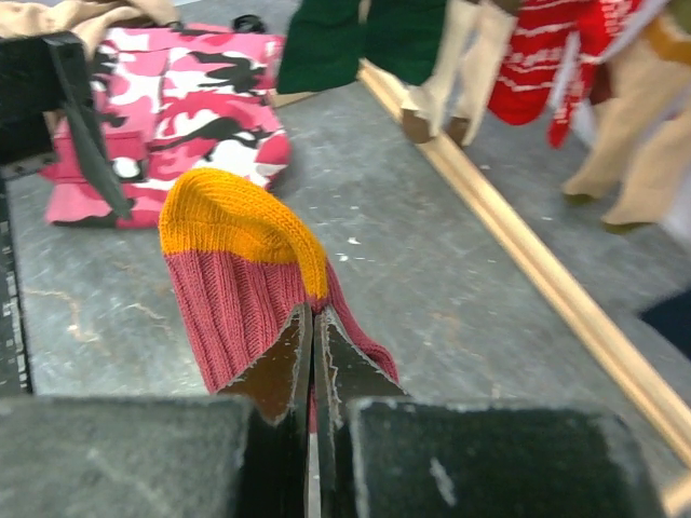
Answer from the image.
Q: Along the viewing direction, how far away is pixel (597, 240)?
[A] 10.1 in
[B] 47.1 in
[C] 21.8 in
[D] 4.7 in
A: [C] 21.8 in
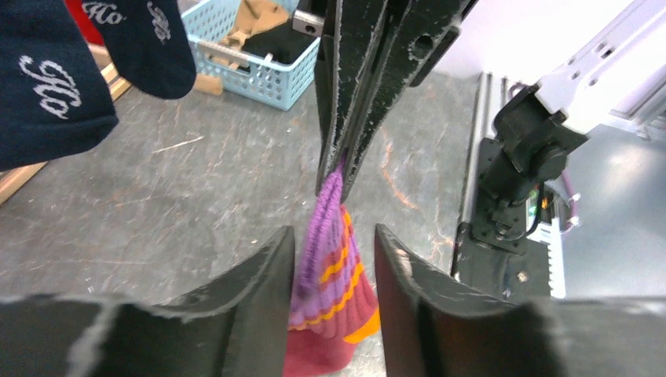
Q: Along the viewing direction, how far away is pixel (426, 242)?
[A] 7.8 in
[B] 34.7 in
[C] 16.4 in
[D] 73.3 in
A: [C] 16.4 in
